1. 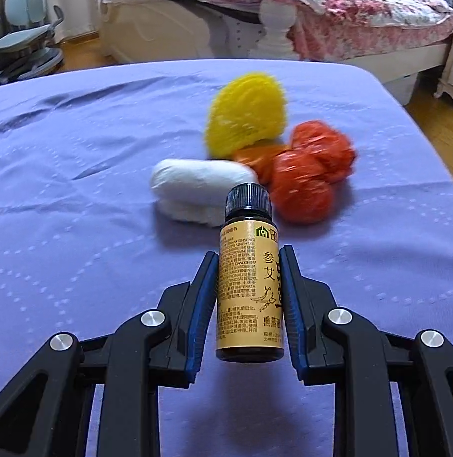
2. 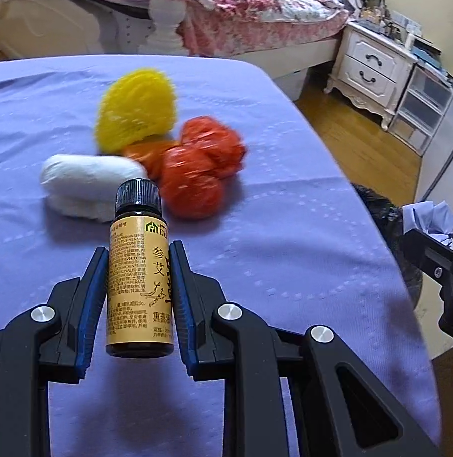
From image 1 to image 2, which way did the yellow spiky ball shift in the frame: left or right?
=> left
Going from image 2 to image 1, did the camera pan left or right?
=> left
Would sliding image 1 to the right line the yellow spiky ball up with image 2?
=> no
